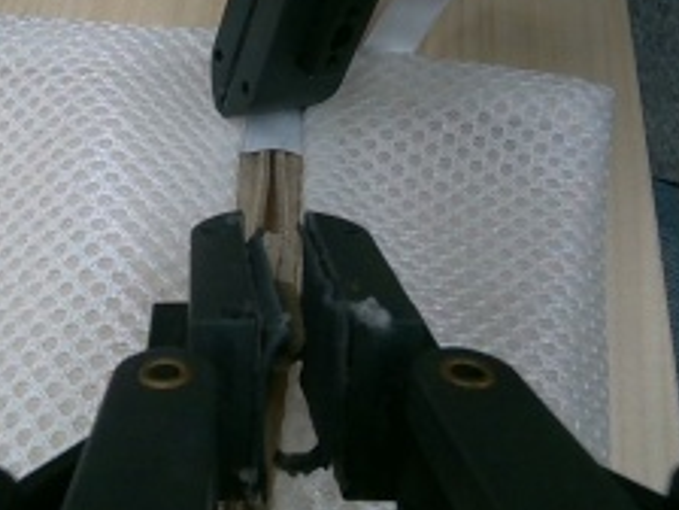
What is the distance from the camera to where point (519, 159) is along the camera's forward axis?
143 millimetres

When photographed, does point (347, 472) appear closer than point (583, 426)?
Yes

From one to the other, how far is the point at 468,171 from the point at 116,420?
98 mm

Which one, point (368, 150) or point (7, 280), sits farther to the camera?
point (368, 150)

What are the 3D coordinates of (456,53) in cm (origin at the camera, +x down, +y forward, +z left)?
(-4.9, 16.4, -2.8)

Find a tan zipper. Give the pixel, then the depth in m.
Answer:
[271,180], 0.134 m

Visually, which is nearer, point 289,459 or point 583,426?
point 289,459

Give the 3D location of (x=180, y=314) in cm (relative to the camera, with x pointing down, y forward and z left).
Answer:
(0.8, 8.5, 2.1)

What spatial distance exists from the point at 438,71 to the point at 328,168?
0.112 ft

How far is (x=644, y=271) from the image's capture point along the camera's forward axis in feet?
0.49

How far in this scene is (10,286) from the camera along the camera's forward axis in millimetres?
117

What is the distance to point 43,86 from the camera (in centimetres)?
13.3

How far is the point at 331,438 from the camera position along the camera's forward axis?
0.08 meters

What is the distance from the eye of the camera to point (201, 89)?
0.456 ft

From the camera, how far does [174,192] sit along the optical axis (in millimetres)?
130

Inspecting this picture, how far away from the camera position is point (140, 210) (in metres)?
0.13

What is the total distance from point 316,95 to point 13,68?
0.07 meters

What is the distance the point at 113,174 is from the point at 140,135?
0.42 inches
